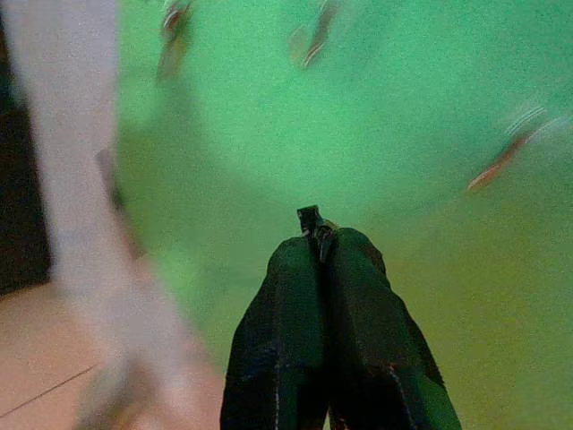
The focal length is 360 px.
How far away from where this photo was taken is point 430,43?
12.1cm

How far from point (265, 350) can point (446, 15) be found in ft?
0.379

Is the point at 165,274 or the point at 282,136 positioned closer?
the point at 282,136

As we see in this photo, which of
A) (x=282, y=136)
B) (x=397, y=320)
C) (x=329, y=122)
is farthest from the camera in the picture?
(x=282, y=136)

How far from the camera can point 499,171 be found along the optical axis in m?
0.115

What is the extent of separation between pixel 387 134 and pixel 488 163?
0.125 feet

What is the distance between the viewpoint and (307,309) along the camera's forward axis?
2.61 inches

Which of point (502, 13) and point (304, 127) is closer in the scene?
point (502, 13)

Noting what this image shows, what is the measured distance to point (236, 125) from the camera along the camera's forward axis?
0.672 ft

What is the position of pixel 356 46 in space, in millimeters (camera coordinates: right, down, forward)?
(27, -64, 140)

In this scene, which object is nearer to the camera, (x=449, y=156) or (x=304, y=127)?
(x=449, y=156)

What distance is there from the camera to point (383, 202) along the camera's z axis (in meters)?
0.149

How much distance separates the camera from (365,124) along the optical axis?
0.146 metres

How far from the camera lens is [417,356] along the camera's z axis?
0.203ft

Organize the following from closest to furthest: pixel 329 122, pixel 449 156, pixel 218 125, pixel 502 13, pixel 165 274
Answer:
pixel 502 13 < pixel 449 156 < pixel 329 122 < pixel 218 125 < pixel 165 274

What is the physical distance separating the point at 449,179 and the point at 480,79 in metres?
0.034

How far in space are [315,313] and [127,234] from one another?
0.364 meters

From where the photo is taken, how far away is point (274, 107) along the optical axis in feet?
0.590

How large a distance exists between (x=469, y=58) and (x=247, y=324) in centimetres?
10.5

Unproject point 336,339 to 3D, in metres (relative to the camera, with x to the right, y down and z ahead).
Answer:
(0.009, 0.023, 0.066)

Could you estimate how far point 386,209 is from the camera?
0.489ft

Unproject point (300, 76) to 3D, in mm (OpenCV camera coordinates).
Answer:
(6, -60, 163)

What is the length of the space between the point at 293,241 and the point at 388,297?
31mm
